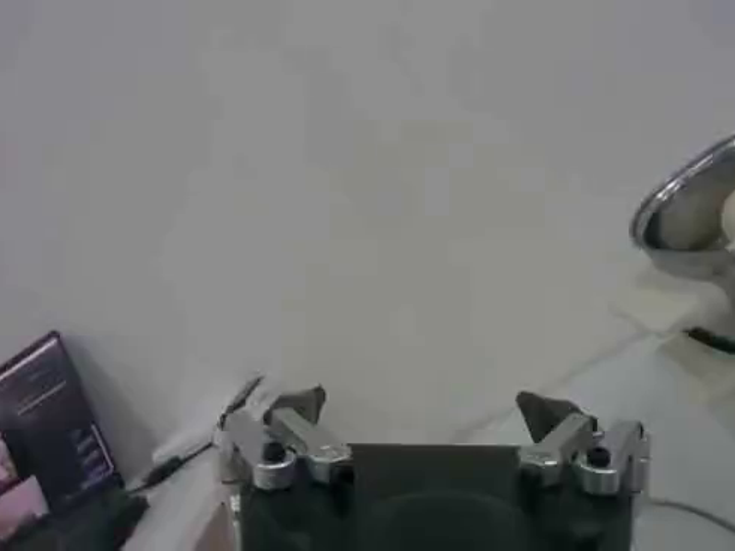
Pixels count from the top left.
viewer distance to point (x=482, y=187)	634 mm
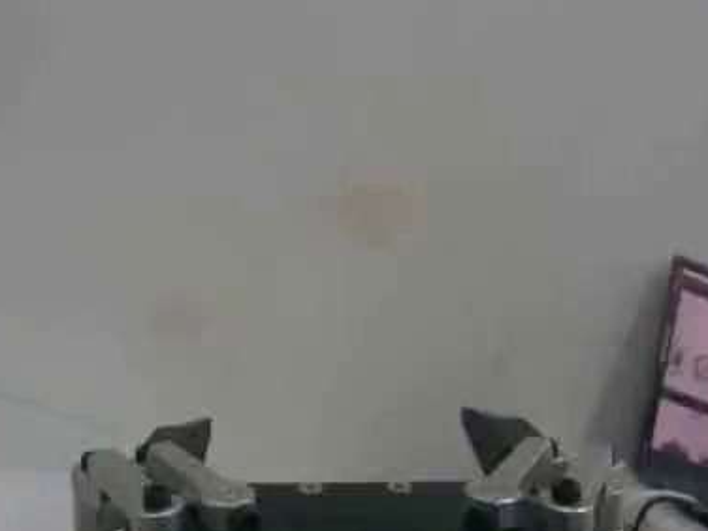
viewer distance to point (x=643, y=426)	700 mm
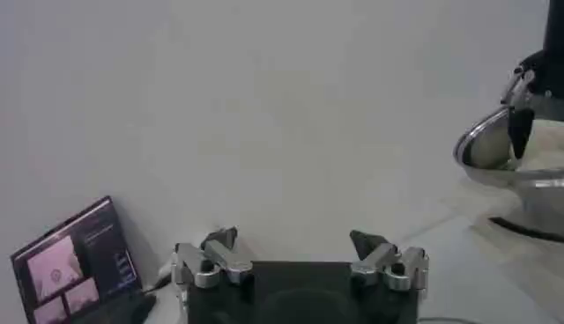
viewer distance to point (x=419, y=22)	579 mm
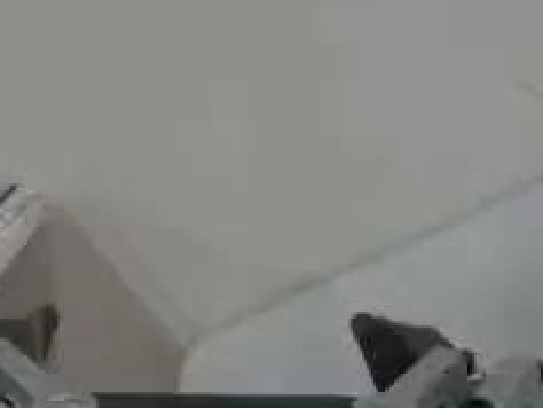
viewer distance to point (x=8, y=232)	682 mm
